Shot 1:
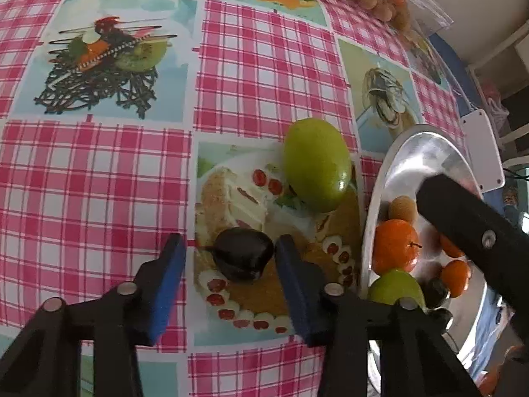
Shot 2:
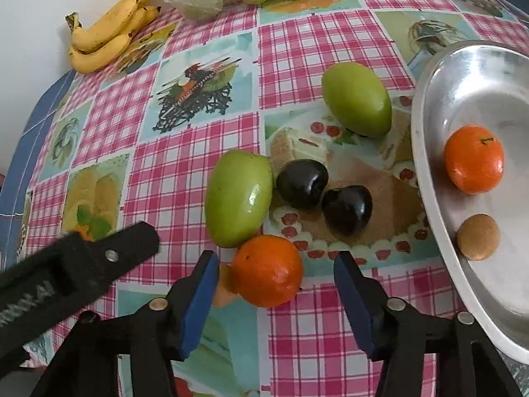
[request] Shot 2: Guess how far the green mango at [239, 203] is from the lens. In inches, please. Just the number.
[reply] 5.0
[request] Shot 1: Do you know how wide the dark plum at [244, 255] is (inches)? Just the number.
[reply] 1.1
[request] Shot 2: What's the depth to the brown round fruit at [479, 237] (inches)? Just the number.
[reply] 3.8
